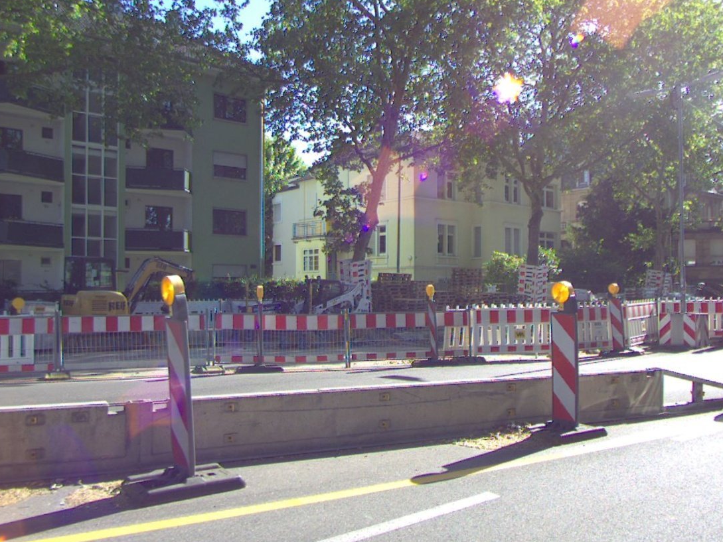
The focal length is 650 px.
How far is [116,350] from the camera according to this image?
624 inches

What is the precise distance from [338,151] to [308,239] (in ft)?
61.8

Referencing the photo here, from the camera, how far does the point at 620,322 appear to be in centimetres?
1523

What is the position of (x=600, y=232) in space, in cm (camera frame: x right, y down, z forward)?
(1709, -268, 4891)

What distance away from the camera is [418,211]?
42.7 meters

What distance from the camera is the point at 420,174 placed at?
141ft

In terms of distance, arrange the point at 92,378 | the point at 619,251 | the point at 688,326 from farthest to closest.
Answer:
1. the point at 619,251
2. the point at 688,326
3. the point at 92,378

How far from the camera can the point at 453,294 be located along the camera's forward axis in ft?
99.9

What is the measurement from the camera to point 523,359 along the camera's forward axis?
1254 centimetres

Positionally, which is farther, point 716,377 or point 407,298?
point 407,298

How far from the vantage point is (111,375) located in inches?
416

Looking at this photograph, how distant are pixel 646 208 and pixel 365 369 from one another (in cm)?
4274

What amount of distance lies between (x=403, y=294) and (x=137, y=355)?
1452cm

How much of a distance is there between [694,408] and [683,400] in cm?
21

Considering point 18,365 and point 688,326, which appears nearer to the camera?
point 18,365

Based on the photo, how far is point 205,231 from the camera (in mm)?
32135

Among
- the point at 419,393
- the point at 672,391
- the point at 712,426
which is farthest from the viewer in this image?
the point at 672,391

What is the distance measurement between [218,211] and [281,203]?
66.0 feet

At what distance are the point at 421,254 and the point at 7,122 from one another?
25317mm

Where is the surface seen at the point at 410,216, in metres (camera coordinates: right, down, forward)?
(3.06, -3.34, 42.13)

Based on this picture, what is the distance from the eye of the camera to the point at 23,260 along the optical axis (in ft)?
89.7

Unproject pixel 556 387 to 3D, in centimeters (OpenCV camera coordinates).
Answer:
(192, 112, 669)

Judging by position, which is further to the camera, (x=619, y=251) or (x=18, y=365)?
(x=619, y=251)
